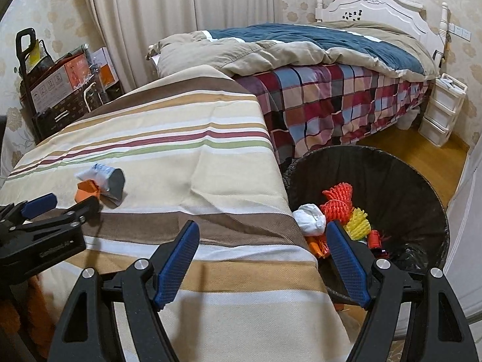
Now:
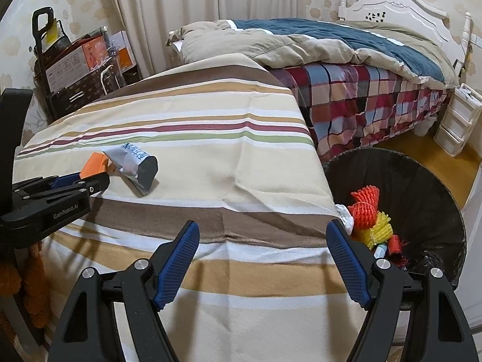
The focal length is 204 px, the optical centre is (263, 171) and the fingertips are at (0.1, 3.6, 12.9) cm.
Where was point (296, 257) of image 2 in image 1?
[243, 255]
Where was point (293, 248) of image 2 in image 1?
[240, 246]
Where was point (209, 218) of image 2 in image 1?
[167, 222]
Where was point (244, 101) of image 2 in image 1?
[207, 111]
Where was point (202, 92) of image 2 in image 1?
[171, 106]
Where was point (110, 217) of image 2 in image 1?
[91, 227]
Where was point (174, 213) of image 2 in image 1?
[140, 219]
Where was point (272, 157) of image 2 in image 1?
[228, 162]
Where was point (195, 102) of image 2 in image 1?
[164, 115]
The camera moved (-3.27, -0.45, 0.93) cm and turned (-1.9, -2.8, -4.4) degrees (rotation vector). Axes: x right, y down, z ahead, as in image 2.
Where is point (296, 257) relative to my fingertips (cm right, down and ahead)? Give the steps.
Same point in image 1: (243, 255)
Lens distortion: too large to triangulate
Depth ≈ 12.2 cm
Right of the camera ≈ 2.2 cm
Down from the camera ≈ 5.6 cm
From the fingertips = (right, down, depth) - fingertips = (2.2, 5.6, 12.2) - (0.1, 3.6, 12.9) = (2.1, 2.0, -0.7) cm
Between the fingers? maybe
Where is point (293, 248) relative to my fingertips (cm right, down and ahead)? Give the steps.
Same point in image 1: (240, 246)
Lens distortion: small
Without the rotation = (240, 246) rotated by (1.9, 2.8, 4.4) degrees = (245, 237)
Disparity in x = 245 - 293 = -48 px
Pixels from centre = 245 - 263 = -18 px
Depth = (focal length * move right - pixels from centre * move ahead) / disparity = (204 * (-3.27) - (-18) * 0.93) / (-48) = (-667.08 - (-16.74)) / (-48) = -650.34 / (-48) = 13.5 cm
Right of the camera ≈ 2.1 cm
Down from the camera ≈ 5.5 cm
From the fingertips = (right, down, depth) - fingertips = (2.1, 5.5, 13.5) - (0.1, 3.6, 12.9) = (2.0, 1.9, 0.6) cm
Between the fingers? no
